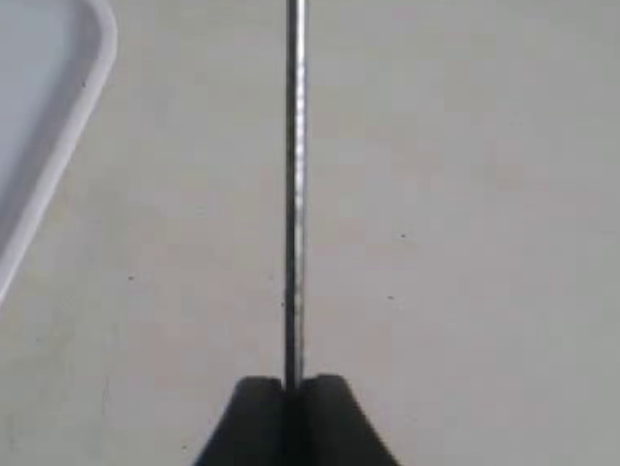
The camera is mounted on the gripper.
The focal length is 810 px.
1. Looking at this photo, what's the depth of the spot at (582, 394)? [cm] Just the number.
28.3
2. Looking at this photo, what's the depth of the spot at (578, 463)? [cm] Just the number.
27.7
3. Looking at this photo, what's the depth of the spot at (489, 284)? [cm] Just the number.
29.1
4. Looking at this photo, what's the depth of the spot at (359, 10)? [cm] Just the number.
31.8
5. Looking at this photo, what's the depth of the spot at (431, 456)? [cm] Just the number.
27.4
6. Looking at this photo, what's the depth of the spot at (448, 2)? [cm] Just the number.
32.1
